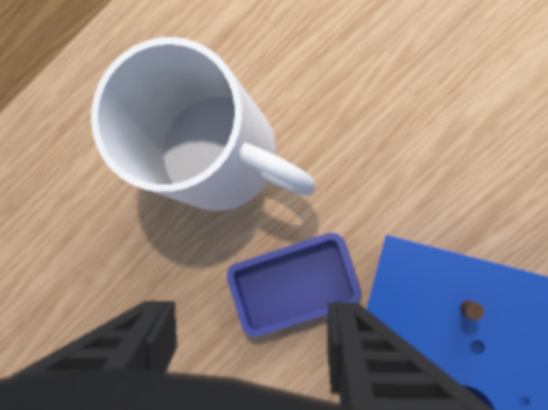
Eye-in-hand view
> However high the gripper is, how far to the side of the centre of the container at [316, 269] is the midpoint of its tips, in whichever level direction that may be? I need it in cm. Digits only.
2.5
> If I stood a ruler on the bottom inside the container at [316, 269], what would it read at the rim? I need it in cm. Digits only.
1.2
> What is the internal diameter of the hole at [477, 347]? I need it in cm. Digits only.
0.7
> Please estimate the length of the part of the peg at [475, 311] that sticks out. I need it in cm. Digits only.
2.2
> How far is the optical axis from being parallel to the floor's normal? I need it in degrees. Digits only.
12
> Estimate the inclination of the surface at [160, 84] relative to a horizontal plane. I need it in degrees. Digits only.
90
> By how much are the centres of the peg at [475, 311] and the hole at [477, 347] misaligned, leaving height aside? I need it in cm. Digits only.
2.0
